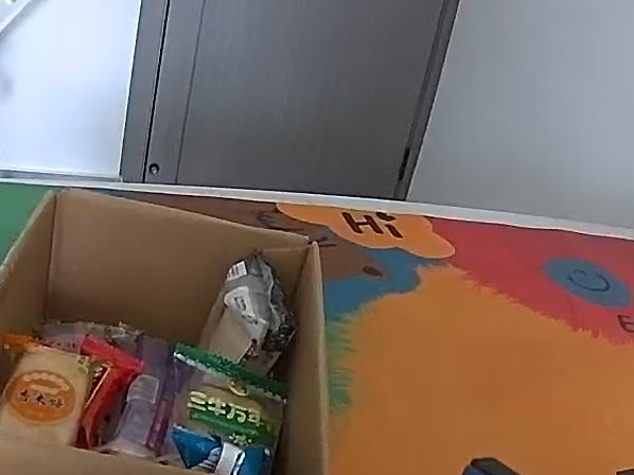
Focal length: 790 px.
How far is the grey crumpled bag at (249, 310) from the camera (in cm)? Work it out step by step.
Actual span ~ 4.3 cm
Edge pixels: (217, 297), (293, 328)
Span in the image = sqrt((293 - 217)**2 + (328 - 297)**2) = 82 px
Depth = focal length * actual span / span in the image = 790 * 4.3 / 82 = 41.4 cm
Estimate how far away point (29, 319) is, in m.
0.429
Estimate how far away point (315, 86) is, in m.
2.151
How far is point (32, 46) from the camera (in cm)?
196.3
